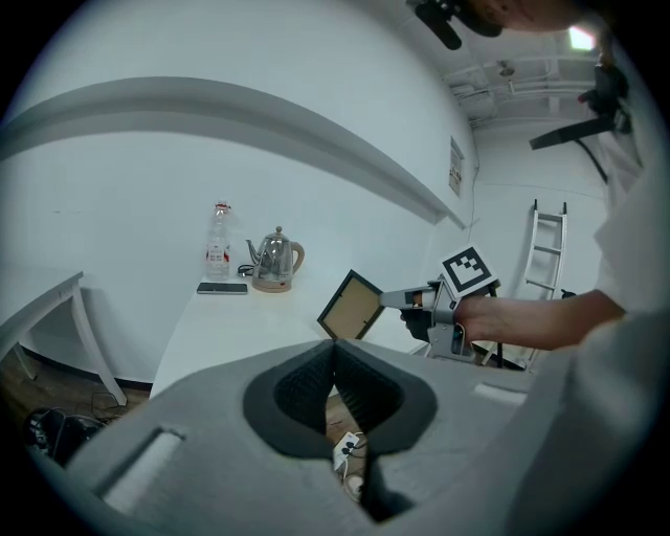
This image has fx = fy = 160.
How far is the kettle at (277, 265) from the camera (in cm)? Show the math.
Real span ≈ 21.9 cm
Edges: (273, 233), (281, 291)
Apparent span = √((281 - 273)² + (291 - 233)²) = 59 px
Depth = focal length · real span / apparent span = 160 · 21.9 / 59 = 59.4 cm
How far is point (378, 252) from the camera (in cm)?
106.3
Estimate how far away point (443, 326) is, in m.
0.191
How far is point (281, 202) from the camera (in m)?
0.671
